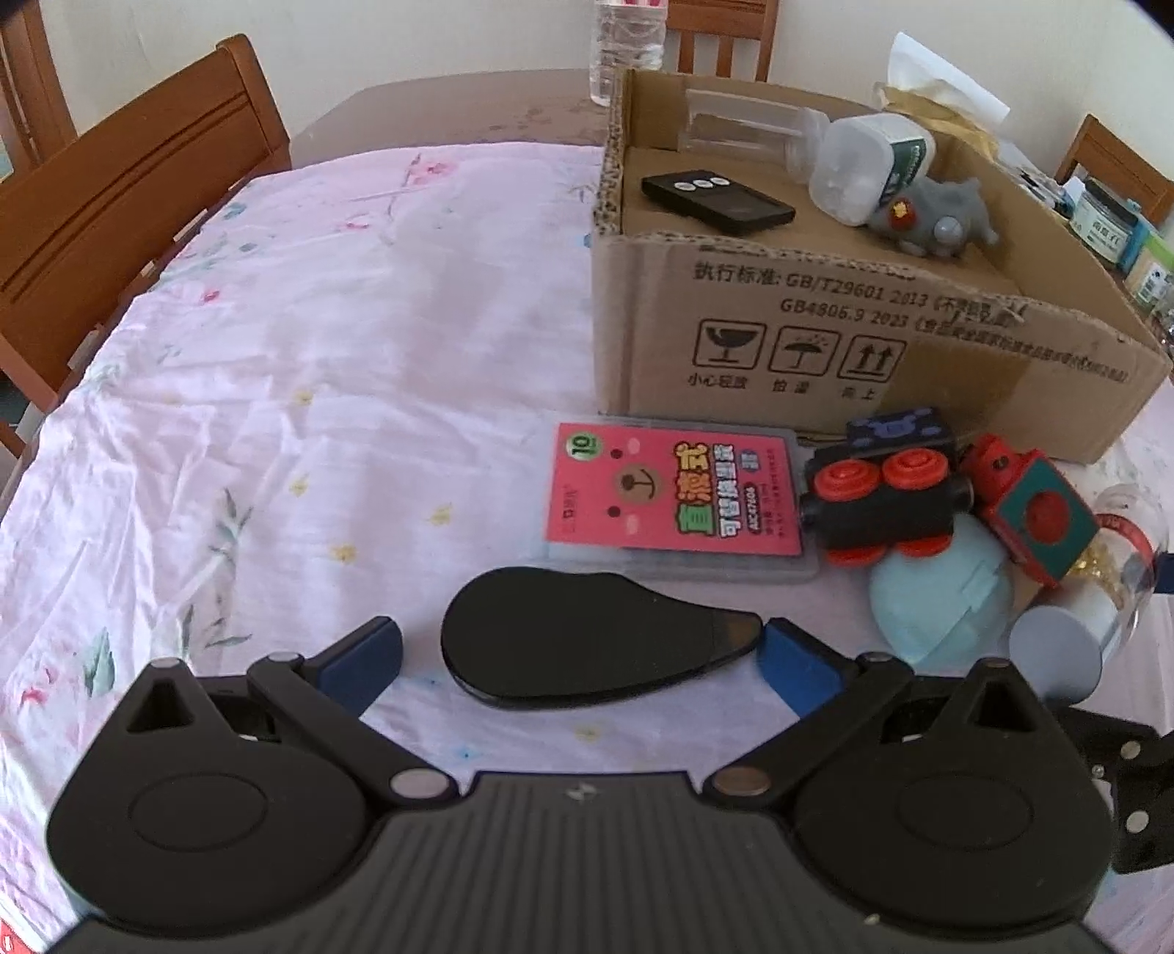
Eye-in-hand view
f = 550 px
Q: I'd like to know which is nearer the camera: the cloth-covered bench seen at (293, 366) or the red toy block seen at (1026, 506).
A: the red toy block
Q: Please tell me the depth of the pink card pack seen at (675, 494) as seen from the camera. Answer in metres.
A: 0.165 m
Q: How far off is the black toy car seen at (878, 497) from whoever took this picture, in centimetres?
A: 13.4 cm
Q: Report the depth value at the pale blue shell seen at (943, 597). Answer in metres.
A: 0.133 m
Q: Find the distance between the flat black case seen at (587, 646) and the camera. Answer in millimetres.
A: 142 mm
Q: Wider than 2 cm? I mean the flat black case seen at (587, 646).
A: yes
